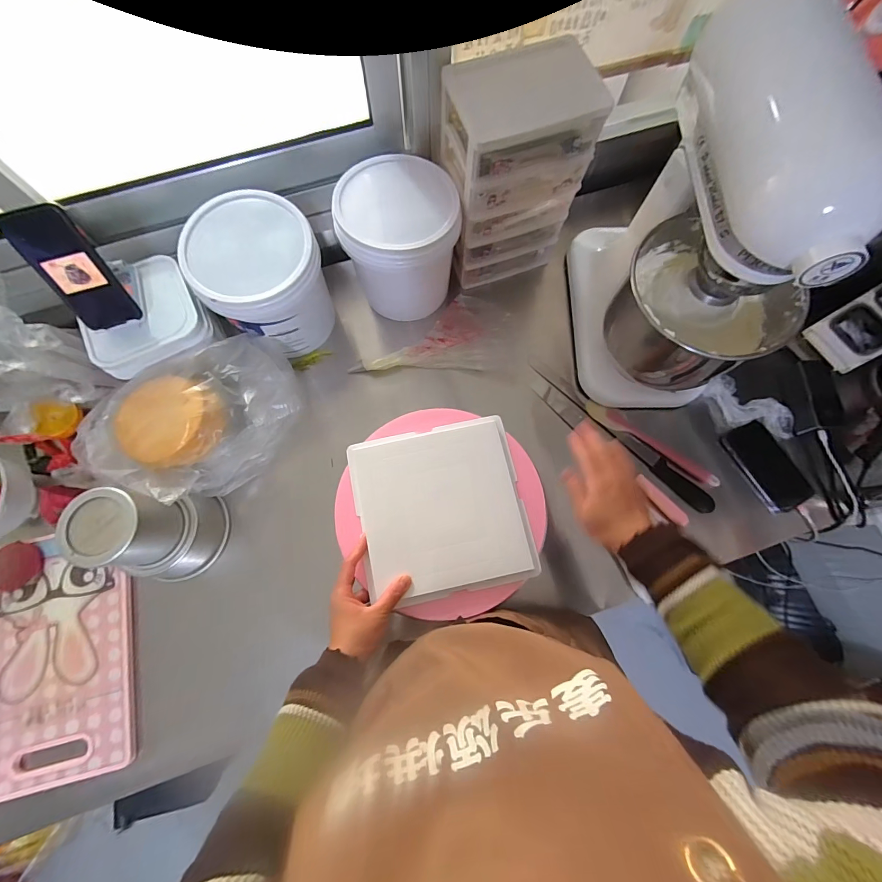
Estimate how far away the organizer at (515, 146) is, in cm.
65.6
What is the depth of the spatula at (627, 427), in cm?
69.5
